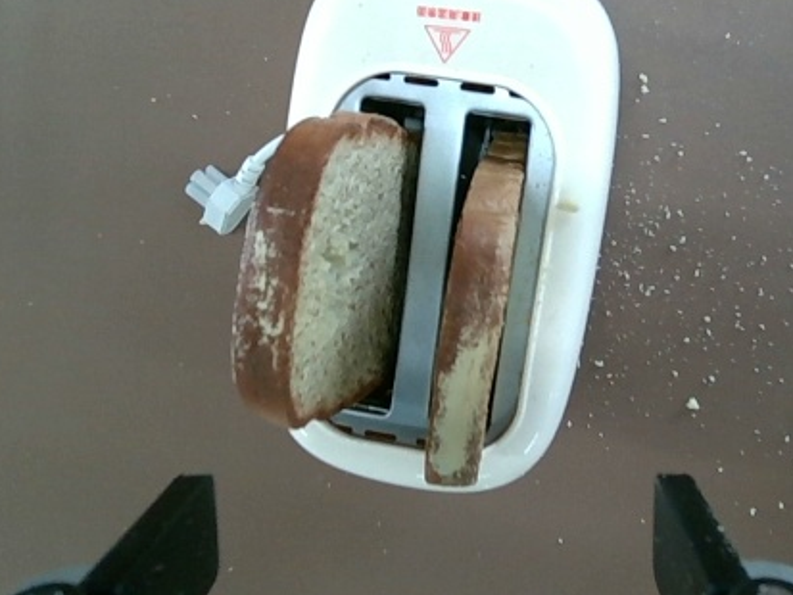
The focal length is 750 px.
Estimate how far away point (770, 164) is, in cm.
42.8
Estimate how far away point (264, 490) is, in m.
0.50
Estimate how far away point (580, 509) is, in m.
0.48
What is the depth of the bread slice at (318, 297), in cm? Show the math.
Real span ≈ 10.1 cm
Edge pixels: (303, 424), (342, 114)
Span in pixels = √((342 - 303)² + (424 - 114)²) = 312 px
Distance from the camera = focal length × real span / span in pixels = 750 × 10.1 / 312 = 24.3 cm
